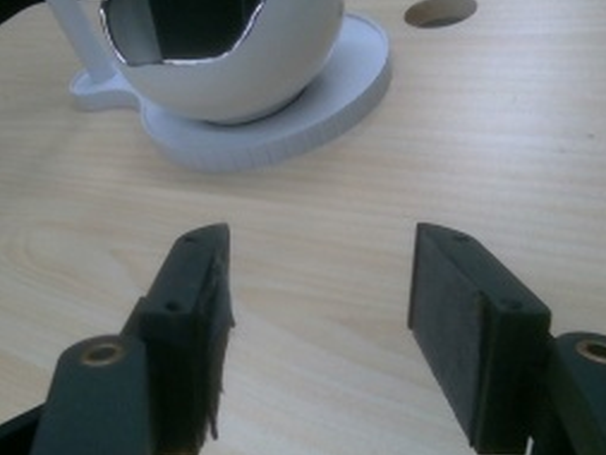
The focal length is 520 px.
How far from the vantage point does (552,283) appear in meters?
0.20

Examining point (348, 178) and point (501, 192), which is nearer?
point (501, 192)

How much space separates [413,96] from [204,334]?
0.26 m

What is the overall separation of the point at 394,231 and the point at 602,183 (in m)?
0.09

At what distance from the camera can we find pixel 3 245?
303mm

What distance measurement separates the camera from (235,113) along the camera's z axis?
0.28 meters

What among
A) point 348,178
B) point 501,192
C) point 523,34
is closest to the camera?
point 501,192

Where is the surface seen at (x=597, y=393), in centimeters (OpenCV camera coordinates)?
(3.4, 1.9, 6.2)

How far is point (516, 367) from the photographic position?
74 millimetres

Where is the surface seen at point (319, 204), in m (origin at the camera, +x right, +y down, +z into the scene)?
(0.008, -0.011, 0.259)

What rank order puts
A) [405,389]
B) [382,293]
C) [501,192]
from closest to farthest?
[405,389] < [382,293] < [501,192]

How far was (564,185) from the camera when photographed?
0.23 m

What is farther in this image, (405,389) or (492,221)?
(492,221)

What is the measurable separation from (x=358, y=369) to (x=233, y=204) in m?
0.12

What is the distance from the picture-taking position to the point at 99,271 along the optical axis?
10.41 inches

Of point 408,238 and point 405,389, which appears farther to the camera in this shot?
point 408,238

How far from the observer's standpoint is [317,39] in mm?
261

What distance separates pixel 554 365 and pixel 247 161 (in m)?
0.24

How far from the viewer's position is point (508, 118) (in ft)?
0.89

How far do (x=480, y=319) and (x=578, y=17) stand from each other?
31.4 cm

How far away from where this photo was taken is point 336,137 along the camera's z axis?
0.29m

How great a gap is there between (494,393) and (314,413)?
0.12 meters

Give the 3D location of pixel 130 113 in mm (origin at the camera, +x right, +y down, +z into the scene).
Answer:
(-127, -84, 377)
